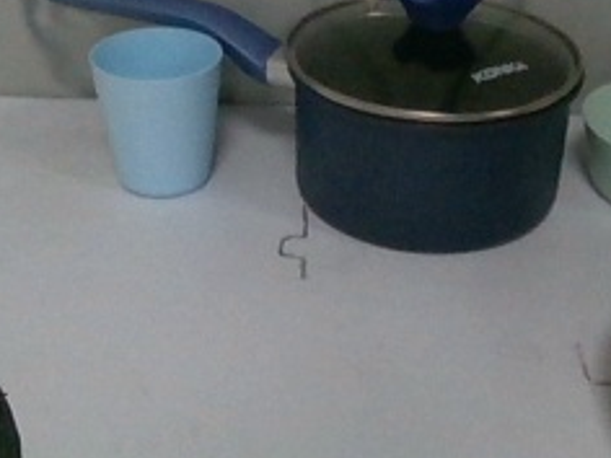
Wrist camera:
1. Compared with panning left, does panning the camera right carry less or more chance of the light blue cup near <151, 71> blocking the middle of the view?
less
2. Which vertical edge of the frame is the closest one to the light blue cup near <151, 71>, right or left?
left
